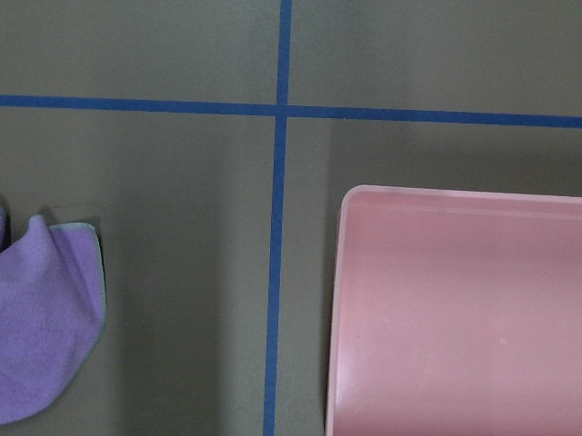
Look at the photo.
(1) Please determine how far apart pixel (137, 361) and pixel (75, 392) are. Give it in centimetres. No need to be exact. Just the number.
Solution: 6
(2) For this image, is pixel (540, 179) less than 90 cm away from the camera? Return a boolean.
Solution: true
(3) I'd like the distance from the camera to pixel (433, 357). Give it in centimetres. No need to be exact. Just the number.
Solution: 37
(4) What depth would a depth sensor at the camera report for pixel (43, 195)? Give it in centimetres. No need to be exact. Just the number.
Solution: 37
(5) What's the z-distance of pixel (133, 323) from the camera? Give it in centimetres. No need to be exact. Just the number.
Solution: 37
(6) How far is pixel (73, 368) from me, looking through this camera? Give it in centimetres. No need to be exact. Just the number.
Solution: 36
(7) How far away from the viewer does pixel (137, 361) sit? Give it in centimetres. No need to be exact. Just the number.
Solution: 37
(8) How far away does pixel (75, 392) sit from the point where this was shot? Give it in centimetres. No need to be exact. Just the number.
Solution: 37
